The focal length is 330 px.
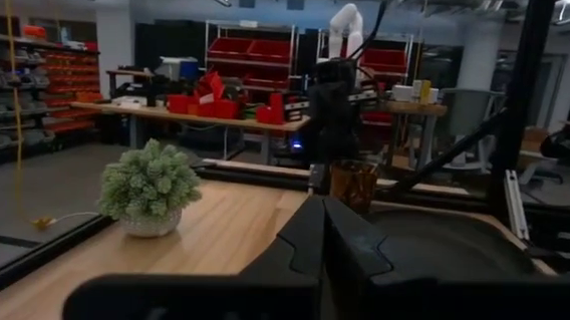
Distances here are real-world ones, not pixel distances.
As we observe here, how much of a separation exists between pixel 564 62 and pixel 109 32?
22.021 ft

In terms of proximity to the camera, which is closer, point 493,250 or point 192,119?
point 493,250

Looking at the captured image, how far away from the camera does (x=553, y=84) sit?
4.506 m

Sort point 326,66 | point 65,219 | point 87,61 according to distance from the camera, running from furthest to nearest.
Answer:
point 87,61
point 65,219
point 326,66

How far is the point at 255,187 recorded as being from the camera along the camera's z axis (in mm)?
787

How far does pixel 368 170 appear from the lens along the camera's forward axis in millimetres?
611

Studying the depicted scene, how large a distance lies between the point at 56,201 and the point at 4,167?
1.236m

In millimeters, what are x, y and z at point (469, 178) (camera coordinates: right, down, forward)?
(1473, 145, 2533)

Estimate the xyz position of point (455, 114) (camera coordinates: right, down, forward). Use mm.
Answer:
(1354, -359, 2523)

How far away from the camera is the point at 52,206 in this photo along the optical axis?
99.32 inches

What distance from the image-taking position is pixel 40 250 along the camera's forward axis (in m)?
0.436

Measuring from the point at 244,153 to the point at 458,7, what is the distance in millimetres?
3811

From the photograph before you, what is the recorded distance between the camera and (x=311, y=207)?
9.6cm

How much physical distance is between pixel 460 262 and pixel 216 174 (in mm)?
565

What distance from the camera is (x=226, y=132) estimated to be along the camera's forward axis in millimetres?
3169

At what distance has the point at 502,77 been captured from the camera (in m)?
4.602

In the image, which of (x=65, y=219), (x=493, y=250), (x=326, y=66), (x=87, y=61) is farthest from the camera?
(x=87, y=61)

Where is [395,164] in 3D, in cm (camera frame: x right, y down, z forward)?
(117.2, 4.2, 338.5)

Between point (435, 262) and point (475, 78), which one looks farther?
point (475, 78)

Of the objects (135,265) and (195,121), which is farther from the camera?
(195,121)

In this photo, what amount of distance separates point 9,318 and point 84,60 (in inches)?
194.44

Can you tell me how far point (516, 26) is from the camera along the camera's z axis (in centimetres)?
447.5

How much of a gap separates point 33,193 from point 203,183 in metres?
2.713
